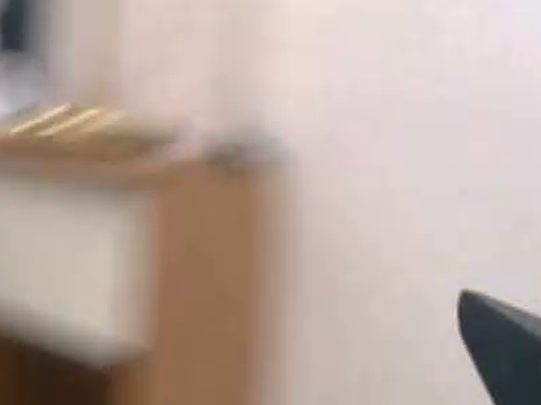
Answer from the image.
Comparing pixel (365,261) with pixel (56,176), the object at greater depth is pixel (365,261).
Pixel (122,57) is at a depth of 1108 mm.
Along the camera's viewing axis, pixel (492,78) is 871 mm out.
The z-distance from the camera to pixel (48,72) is 1183 mm.
